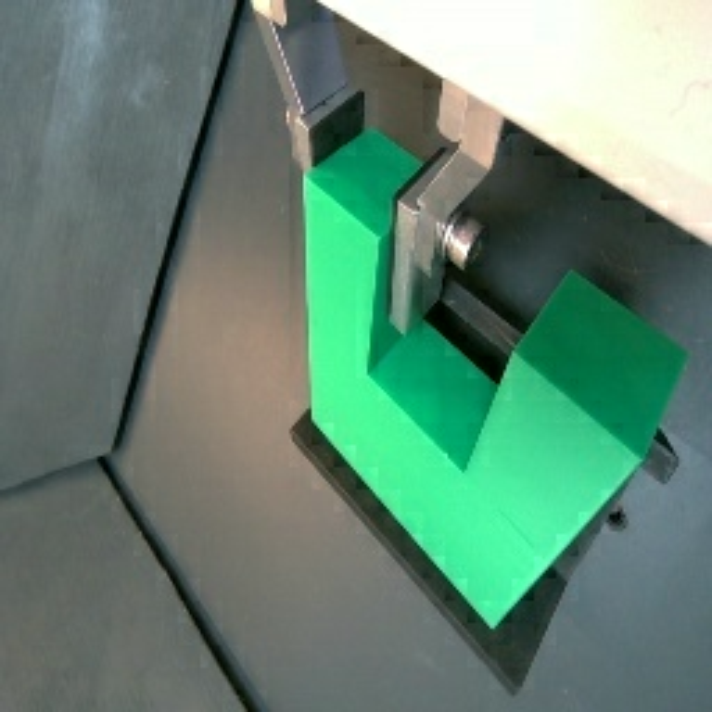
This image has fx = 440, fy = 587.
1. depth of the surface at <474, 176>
Approximately 10.7 centimeters
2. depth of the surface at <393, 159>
Approximately 13.3 centimeters
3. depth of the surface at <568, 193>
Approximately 17.5 centimeters
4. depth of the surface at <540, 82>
Approximately 6.6 centimeters
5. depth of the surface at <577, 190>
Approximately 17.3 centimeters
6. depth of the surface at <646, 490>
Approximately 16.5 centimeters
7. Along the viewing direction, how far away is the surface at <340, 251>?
Approximately 13.0 centimeters
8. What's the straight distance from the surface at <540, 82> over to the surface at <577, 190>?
Approximately 12.5 centimeters
